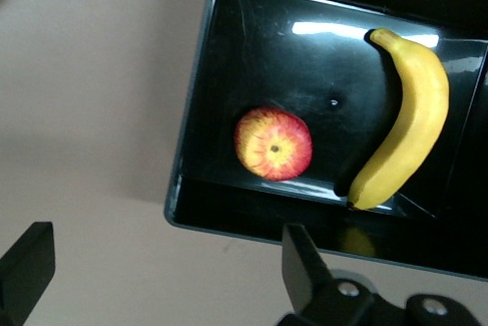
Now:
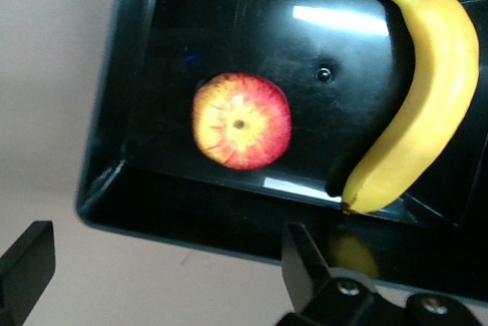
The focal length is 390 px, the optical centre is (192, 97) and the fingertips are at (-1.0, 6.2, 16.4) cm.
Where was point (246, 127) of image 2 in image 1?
[279, 150]
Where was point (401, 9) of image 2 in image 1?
[391, 55]
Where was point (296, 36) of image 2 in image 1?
[312, 76]
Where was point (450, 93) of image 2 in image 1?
[427, 121]
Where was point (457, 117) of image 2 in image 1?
[433, 138]
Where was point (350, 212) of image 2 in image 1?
[353, 209]
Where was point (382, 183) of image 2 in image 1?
[378, 187]
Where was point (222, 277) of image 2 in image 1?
[256, 259]
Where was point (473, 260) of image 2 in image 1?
[447, 242]
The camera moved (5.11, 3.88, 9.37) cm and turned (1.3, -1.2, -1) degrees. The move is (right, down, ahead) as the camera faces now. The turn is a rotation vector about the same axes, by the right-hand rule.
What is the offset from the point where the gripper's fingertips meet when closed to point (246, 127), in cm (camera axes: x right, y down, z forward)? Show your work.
Same point in image 1: (279, 150)
Lens distortion: small
With the camera's turn undone = (279, 150) rotated by (-1.3, 1.2, 1) degrees = (287, 161)
Parallax in x = 287 - 246 = 41 px
Pixels from centre = 287 - 192 = 95 px
Depth = (focal length * move right - pixels from centre * move ahead) / parallax = (390 * 5.11 - 95 * 9.37) / 41 = (1992.9 - 890.15) / 41 = 1102.75 / 41 = 26.9 cm
Right of the camera = (x - centre x) * depth / focal length = (246 - 192) * 26.9 / 390 = 3.7 cm
Down from the camera = (y - centre y) * depth / focal length = (127 - 97) * 26.9 / 390 = 2.1 cm
Offset = (right, down, depth) - fingertips = (3.7, 2.1, 26.9) - (-1.0, 6.2, 16.4) = (4.7, -4.1, 10.5) cm
Between the fingers? no
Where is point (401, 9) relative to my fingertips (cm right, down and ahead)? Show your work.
Same point in image 1: (391, 55)
Lens distortion: small
With the camera's turn undone = (391, 55) rotated by (-1.3, 1.2, 1) degrees = (402, 67)
Parallax in y = 67 - 9 = 58 px
Pixels from centre = 67 - 97 = -30 px
Depth = (focal length * move down - pixels from centre * move ahead) / parallax = (390 * 3.88 - (-30) * 9.37) / 58 = (1513.2 - (-281.1)) / 58 = 1794.3 / 58 = 30.9 cm
Right of the camera ≈ 16.7 cm
Down from the camera ≈ -7.1 cm
Offset = (right, down, depth) - fingertips = (16.7, -7.1, 30.9) - (-1.0, 6.2, 16.4) = (17.7, -13.3, 14.5) cm
Between the fingers? no
